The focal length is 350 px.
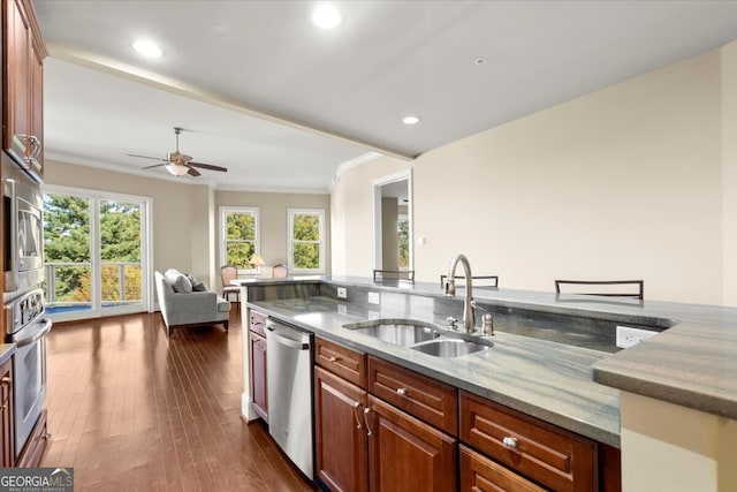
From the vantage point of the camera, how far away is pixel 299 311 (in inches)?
88.0

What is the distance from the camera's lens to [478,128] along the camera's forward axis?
4.16 meters

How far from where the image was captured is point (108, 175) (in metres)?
6.33

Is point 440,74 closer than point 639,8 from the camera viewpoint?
No

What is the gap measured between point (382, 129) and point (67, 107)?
3422 millimetres

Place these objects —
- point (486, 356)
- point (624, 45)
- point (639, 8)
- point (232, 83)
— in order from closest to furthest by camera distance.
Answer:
point (486, 356)
point (639, 8)
point (624, 45)
point (232, 83)

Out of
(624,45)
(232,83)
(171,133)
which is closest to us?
(624,45)

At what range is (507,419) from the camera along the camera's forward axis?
934mm

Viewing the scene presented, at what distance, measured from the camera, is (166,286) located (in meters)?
5.01

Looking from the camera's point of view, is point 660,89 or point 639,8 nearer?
point 639,8

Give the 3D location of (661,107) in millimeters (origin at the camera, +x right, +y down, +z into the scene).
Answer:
(2409, -1136, 2896)

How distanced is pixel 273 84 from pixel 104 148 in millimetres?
3925

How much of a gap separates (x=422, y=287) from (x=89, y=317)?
21.1 feet

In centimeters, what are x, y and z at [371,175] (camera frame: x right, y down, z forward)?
(5, -119, 598)

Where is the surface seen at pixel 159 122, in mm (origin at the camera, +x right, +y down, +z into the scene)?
(-2493, -1470, 4203)

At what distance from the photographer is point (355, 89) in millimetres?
3117

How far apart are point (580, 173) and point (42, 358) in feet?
14.7

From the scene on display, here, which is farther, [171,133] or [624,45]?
[171,133]

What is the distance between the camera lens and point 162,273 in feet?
23.0

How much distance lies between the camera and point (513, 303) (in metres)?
1.61

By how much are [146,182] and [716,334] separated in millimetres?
8052

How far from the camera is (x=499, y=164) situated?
4145mm

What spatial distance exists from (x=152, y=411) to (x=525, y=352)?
2.78m
